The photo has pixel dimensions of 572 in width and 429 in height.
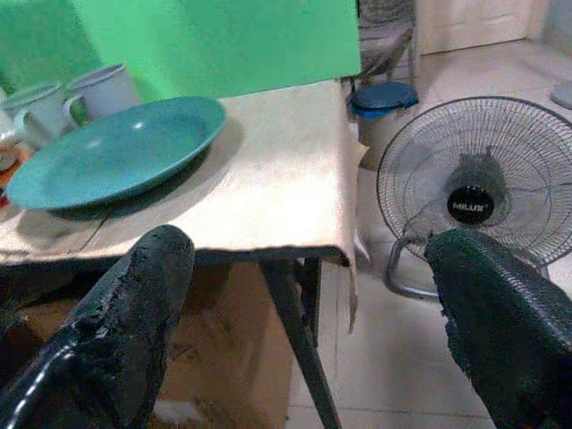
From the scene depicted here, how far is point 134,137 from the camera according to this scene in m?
0.442

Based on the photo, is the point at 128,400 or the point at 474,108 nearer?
the point at 128,400

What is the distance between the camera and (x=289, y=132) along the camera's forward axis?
0.387 m

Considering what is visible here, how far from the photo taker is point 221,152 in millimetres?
381

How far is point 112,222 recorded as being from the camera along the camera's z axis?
314mm

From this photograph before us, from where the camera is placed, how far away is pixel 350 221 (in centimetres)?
28.1

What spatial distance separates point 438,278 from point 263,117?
0.372m

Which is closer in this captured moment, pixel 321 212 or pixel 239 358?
pixel 321 212

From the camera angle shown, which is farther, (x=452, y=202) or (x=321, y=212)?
(x=452, y=202)

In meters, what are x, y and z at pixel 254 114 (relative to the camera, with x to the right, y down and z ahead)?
(-0.039, -0.119, 0.450)

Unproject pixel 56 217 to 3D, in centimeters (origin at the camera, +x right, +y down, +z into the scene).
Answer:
(-21.8, 0.7, 34.5)

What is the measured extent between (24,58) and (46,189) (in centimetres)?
31.0

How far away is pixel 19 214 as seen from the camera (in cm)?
36.6

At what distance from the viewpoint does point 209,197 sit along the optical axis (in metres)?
0.316

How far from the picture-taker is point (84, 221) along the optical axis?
0.327 m

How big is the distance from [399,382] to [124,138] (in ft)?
2.470

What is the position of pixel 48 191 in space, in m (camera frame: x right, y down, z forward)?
(-0.242, -0.019, 0.370)

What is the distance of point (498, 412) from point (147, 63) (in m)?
0.566

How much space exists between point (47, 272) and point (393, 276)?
87.4 cm

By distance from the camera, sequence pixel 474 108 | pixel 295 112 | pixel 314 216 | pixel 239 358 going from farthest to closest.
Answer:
pixel 474 108 > pixel 239 358 > pixel 295 112 > pixel 314 216

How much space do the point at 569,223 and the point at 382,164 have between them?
387 millimetres

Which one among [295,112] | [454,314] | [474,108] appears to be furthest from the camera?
[474,108]

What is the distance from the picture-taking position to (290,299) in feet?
1.167
